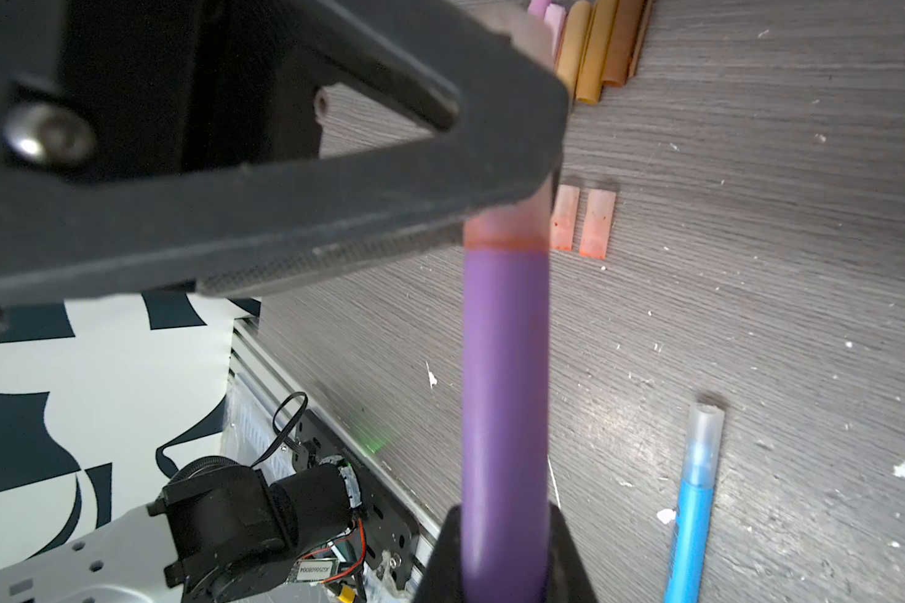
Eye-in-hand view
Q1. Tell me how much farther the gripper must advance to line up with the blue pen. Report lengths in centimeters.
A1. 9.5 cm.

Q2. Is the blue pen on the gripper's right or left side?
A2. Right.

